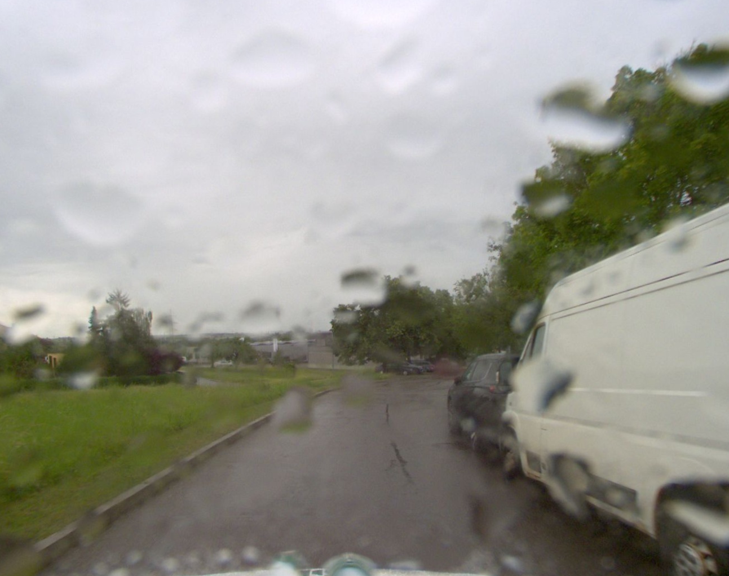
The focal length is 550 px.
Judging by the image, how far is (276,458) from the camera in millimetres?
8702

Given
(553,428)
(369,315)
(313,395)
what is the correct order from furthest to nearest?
(369,315) → (313,395) → (553,428)

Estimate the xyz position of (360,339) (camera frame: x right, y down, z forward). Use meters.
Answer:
(-0.51, 4.38, 45.93)

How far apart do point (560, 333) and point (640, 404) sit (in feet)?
5.26

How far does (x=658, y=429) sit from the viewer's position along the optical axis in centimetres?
366

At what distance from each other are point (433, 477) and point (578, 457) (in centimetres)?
290

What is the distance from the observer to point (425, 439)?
10775 mm

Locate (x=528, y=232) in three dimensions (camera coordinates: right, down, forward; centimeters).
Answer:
(292, -95, 1054)

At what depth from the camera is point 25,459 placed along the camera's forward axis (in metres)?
6.47

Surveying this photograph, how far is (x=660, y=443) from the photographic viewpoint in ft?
11.9

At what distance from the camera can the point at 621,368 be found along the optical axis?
13.8ft

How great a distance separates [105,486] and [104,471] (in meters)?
0.90

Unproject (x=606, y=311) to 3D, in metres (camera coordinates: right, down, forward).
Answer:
(1.90, 0.21, 4.58)

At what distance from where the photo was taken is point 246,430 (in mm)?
11695

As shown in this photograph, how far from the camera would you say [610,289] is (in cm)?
458

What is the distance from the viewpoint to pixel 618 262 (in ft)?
15.3

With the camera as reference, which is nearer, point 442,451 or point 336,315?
point 442,451

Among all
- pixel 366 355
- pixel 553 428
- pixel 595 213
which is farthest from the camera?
pixel 366 355

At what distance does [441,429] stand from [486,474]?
5.17 metres

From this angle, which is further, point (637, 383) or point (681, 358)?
point (637, 383)

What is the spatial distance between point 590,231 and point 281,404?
12610 millimetres

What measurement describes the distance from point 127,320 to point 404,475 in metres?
77.4

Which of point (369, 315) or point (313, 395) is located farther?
point (369, 315)
